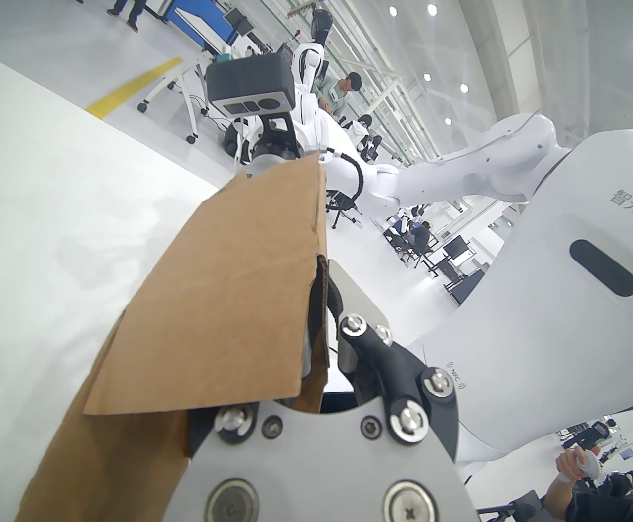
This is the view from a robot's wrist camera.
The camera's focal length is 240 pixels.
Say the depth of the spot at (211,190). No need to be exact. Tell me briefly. Somewhere near 55 cm.
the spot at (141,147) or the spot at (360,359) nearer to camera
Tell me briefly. It's the spot at (360,359).
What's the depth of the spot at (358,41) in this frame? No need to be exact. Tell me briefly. Depth: 462 cm.
